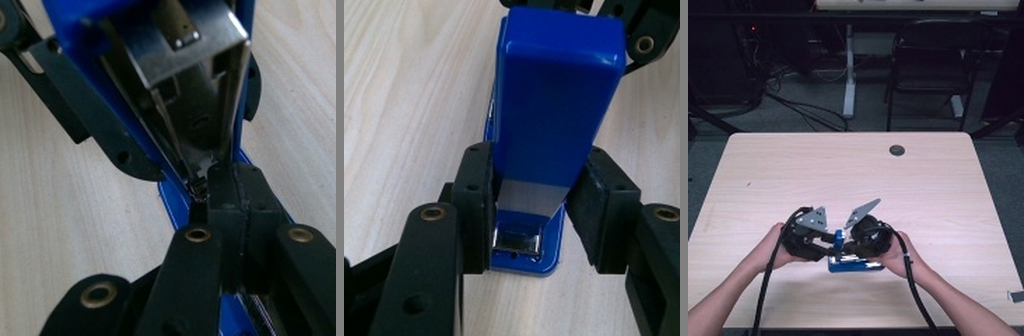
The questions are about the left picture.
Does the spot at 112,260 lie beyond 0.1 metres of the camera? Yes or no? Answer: yes
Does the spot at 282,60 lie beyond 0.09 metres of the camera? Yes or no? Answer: yes
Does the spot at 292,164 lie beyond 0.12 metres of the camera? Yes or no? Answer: yes
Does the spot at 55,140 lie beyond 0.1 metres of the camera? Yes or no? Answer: yes
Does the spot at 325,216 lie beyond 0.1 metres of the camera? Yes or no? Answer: yes
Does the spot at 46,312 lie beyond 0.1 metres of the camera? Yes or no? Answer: yes
